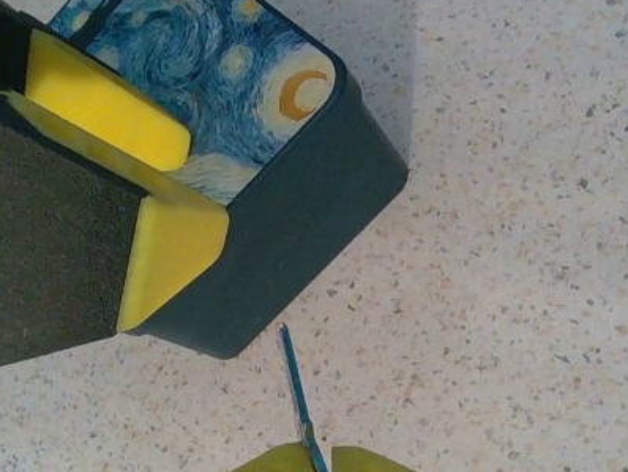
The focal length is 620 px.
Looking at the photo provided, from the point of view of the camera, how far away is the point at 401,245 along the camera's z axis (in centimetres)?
26.3

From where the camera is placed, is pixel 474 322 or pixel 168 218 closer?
pixel 168 218

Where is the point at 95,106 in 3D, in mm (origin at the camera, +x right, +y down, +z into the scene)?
(-74, -44, 210)

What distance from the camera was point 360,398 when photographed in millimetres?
246

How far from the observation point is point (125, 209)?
13.2 centimetres

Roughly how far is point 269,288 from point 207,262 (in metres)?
0.096

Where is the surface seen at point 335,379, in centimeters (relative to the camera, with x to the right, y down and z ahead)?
(0.9, 5.9, 25.4)

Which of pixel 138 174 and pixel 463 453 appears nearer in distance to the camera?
pixel 138 174

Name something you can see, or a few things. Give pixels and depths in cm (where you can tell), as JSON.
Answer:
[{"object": "box", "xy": [283, 221], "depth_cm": 23.4}, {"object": "key", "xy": [300, 403]}]

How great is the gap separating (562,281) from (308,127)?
110mm

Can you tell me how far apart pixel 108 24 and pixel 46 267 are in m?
0.191

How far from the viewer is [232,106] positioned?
229 millimetres

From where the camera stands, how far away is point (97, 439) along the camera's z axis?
29.8 cm

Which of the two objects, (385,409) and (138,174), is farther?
(385,409)

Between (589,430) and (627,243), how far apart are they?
2.68 inches

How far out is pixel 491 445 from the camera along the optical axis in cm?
21.8

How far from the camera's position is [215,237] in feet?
0.526

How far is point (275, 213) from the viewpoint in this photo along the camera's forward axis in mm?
228
